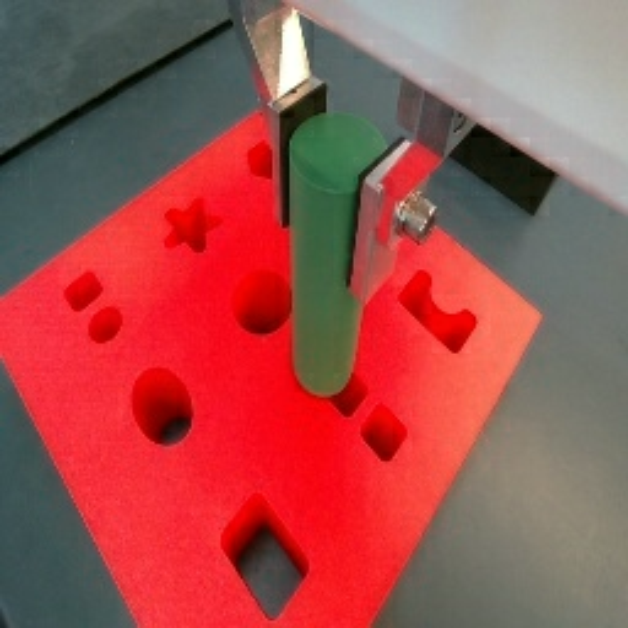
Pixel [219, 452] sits 0.181m from the camera.
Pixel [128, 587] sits 0.156m from the camera.
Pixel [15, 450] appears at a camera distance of 0.228m.
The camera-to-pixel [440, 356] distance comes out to 0.207m.
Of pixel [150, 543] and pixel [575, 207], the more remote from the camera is pixel [575, 207].
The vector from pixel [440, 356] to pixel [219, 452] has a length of 0.120m.
